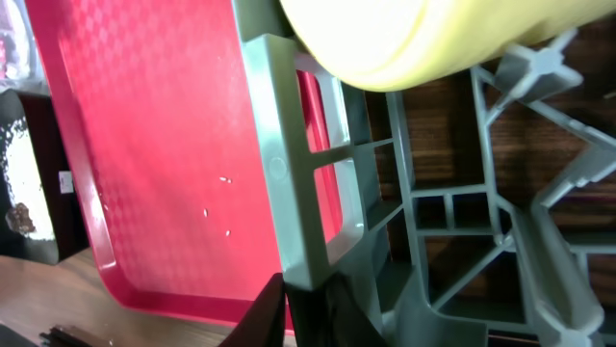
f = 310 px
[request] If the gripper moves 8 centimeters in the direction it points, is it still short of the red tray located at (144,146), or not? (yes/no)
[reply] yes
[request] Does the end effector need a leftward or rightward shift to align with the yellow cup located at (433,39)?
[reply] right
[request] For the hand to aim right at the yellow cup located at (433,39), up or down according to its camera?
[reply] up
[request] How far left or right should I steer the arm to line up with the red tray located at (144,146)? Roughly is fine.
[reply] left: 14 centimeters
